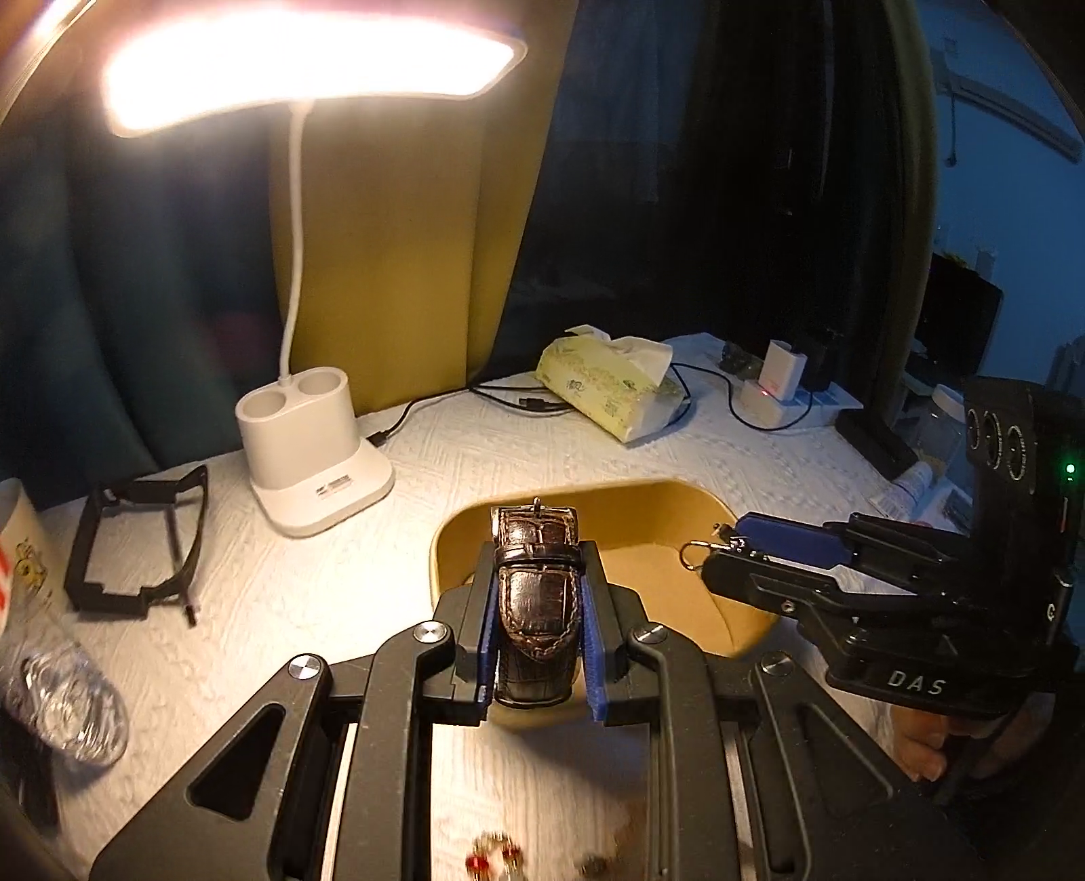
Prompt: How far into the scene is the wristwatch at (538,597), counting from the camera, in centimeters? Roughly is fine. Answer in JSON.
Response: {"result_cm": 10}

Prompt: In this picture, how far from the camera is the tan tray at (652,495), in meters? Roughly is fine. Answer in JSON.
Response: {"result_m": 0.24}

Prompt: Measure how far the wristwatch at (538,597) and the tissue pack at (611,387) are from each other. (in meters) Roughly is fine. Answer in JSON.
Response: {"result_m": 0.27}

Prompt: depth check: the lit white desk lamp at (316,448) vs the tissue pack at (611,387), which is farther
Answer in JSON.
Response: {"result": "tissue pack"}

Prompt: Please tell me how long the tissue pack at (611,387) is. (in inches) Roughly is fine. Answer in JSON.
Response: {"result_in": 5}

